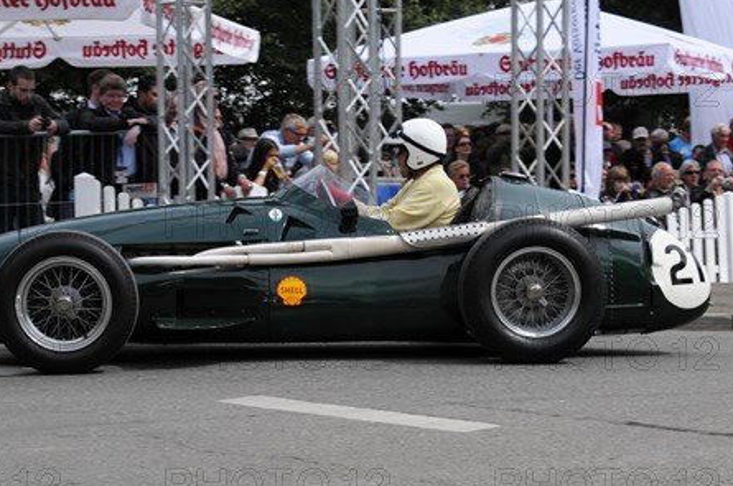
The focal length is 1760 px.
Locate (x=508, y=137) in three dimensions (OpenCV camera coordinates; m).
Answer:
(1.59, -1.18, 19.87)

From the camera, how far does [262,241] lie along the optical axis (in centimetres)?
1059

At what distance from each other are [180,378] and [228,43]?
27.1 feet

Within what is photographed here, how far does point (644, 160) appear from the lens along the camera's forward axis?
21.1 metres

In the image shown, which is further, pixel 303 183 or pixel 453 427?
pixel 303 183

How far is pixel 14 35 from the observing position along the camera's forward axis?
18.9 meters

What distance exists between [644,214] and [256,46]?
864 cm

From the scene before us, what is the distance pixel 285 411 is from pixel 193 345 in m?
3.17

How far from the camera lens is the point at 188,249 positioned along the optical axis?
416 inches

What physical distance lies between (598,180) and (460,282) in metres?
7.20

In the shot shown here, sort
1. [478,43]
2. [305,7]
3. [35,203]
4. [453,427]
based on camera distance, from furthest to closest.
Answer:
1. [305,7]
2. [478,43]
3. [35,203]
4. [453,427]

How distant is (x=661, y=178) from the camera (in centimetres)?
1752

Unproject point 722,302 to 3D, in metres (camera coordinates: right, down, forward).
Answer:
(3.11, 0.52, 15.46)

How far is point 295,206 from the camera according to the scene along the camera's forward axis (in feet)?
35.4

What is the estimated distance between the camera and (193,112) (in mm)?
15438

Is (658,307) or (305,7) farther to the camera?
(305,7)

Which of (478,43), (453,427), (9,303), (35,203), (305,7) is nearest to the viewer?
(453,427)

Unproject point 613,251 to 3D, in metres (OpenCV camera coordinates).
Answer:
(1.51, 0.05, 10.83)

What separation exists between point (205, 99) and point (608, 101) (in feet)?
86.4

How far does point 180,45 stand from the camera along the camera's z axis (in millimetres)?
15123

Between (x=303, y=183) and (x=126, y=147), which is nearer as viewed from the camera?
(x=303, y=183)

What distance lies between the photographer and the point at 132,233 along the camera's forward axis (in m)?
10.5

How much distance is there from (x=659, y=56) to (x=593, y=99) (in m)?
2.76
